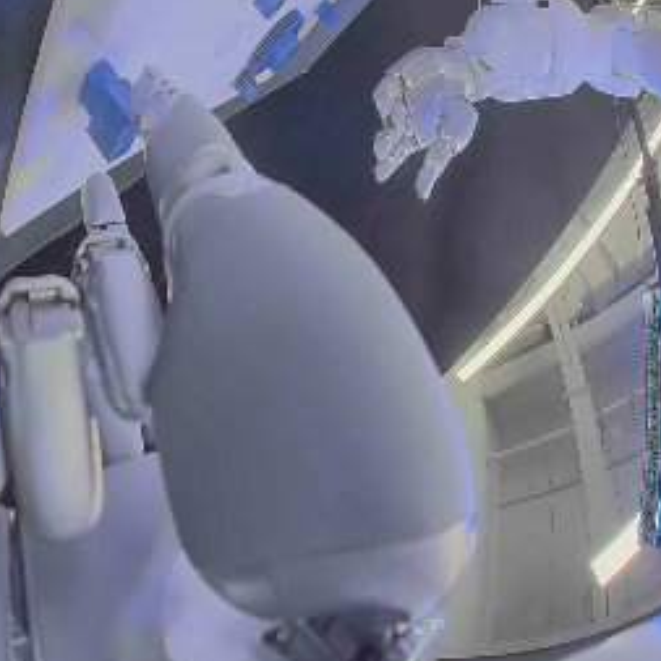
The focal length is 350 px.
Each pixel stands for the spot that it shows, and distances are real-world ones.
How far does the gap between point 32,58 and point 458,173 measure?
1275 millimetres

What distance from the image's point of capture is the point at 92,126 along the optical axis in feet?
0.314

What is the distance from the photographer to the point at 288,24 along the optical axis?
23.6cm

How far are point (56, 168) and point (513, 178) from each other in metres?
1.400

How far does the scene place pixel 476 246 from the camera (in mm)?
1296

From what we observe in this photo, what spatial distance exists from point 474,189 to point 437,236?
0.186 m

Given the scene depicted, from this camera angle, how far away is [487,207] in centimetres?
123.6

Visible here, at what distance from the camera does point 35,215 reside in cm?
13.4

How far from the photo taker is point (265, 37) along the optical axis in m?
0.236

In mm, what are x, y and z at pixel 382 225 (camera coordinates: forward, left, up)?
(1172, -180, 268)

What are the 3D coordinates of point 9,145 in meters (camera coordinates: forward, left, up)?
(0.081, 0.113, 0.051)

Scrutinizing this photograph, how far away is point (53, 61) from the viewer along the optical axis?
0.215ft

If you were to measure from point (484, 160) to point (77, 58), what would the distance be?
1.312 metres

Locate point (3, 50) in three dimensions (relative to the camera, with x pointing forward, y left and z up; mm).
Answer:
(51, 83, 58)

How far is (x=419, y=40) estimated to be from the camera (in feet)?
2.372

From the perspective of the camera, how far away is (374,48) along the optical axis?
0.735 m
